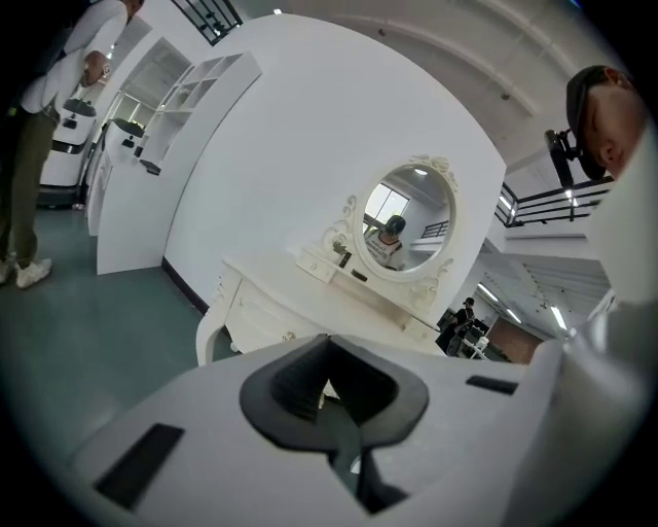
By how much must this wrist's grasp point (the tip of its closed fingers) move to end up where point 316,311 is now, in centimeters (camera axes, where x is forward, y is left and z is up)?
(28.7, 3.6, -8.3)

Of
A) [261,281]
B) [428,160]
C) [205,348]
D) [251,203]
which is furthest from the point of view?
[251,203]

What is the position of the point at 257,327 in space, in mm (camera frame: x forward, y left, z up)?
(383, 189, -186)

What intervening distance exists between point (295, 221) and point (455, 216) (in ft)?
2.736

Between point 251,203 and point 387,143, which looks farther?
point 251,203

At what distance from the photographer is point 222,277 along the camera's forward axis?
40.7 centimetres

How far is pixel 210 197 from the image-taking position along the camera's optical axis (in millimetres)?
853

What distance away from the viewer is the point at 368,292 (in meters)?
0.683

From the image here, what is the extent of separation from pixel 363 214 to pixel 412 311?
19.35 inches

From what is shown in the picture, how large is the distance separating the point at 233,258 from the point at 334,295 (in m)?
0.373

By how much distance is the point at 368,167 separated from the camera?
0.695 m

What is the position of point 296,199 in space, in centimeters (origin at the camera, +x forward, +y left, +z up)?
(77.1, 15.8, 31.6)

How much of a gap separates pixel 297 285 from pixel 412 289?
58.0 centimetres

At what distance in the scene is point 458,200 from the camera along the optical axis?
0.632 metres

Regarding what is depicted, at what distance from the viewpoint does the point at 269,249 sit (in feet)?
2.684

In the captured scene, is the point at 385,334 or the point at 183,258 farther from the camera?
the point at 183,258

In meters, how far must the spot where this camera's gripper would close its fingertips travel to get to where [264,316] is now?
0.331

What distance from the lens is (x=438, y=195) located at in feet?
2.221

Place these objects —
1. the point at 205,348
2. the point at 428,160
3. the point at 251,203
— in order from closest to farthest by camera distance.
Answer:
the point at 205,348 < the point at 428,160 < the point at 251,203

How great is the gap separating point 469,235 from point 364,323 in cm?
74.4

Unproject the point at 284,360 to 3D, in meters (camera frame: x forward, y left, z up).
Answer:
(0.071, 0.022, -0.053)

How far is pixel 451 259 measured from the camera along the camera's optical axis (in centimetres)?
66.7

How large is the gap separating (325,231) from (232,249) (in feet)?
1.888

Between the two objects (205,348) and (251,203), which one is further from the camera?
(251,203)

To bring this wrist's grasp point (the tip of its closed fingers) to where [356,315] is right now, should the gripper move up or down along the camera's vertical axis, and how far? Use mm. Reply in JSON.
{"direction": "down", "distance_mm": 139}

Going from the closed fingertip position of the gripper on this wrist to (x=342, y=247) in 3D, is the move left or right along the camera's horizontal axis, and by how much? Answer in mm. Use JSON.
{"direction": "right", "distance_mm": 62}

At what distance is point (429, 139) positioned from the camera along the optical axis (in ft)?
2.044
